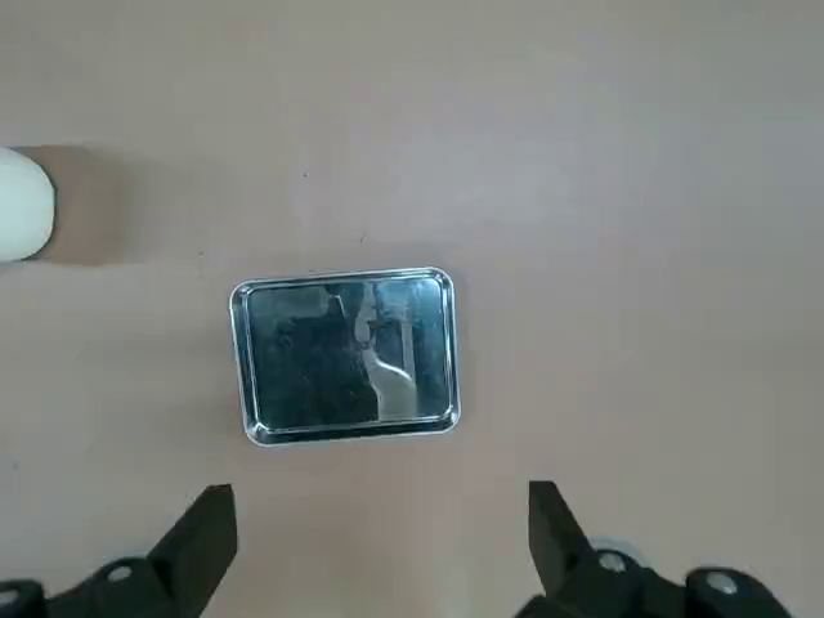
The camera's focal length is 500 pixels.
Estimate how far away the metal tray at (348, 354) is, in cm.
61.2
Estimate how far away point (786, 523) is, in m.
0.659
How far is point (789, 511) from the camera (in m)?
0.656
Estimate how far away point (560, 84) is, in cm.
58.1
